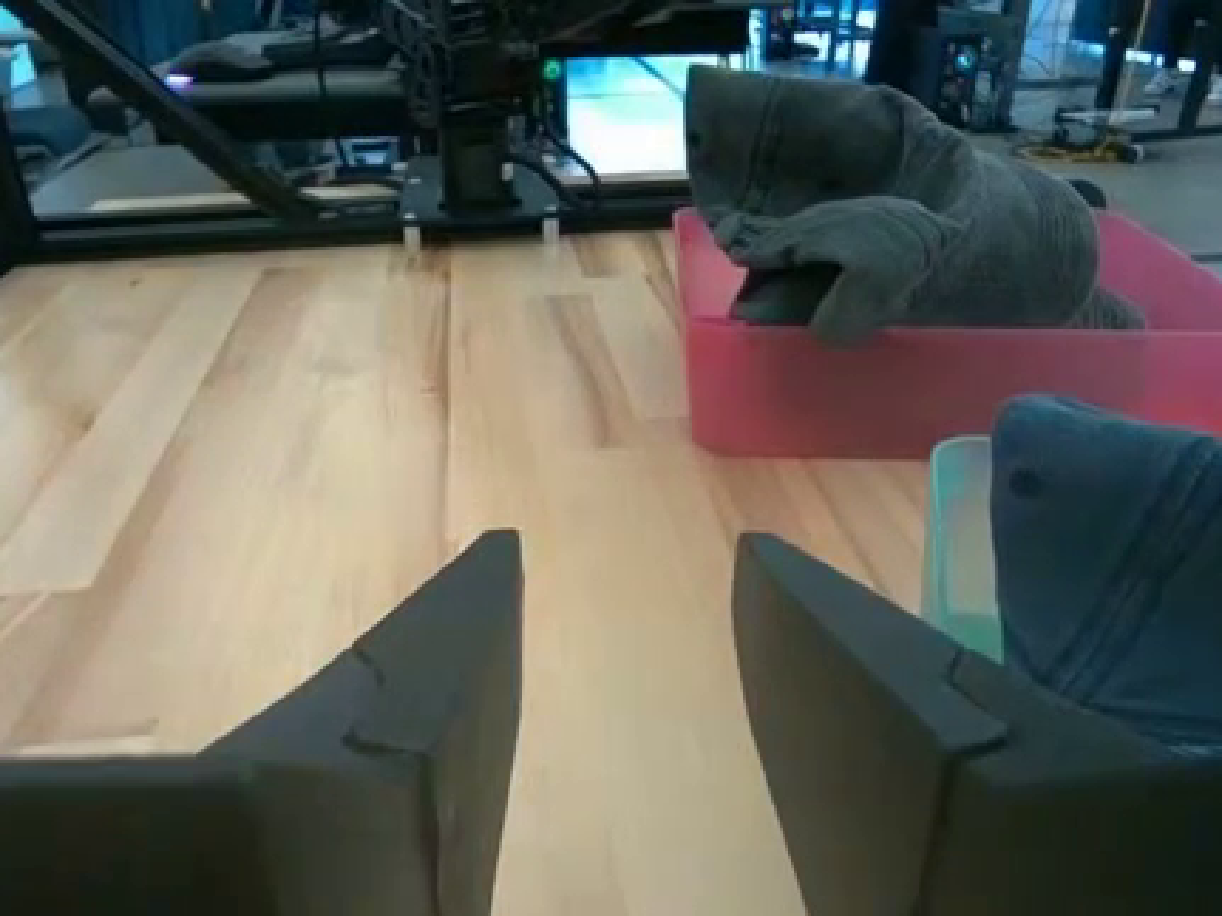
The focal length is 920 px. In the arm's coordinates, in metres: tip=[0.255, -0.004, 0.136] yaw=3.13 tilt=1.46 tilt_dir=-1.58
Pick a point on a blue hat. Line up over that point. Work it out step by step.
Blue hat: pixel (1209, 594)
Spot straight below the gripper: below the picture
Error right in the picture ~ 0.149 m
Error up in the picture ~ 0.090 m
Picture right, in the arm's axes = (cos(yaw), sin(yaw)) = (cos(3.13), sin(3.13)) = (-1.000, 0.012)
Picture up, in the arm's axes = (-sin(yaw), cos(yaw)) = (-0.012, -1.000)
Move = error right * picture right + error up * picture up = 0.149 * (-1.000, 0.012) + 0.090 * (-0.012, -1.000) = (-0.150, -0.088) m
Target = tip + move = (0.255, -0.004) + (-0.150, -0.088) = (0.105, -0.092) m
Length of the move = sqrt((-0.150)**2 + (-0.088)**2) = 0.174 m
Lined up already (within 0.02 m)? 0.174 >= 0.02, so no
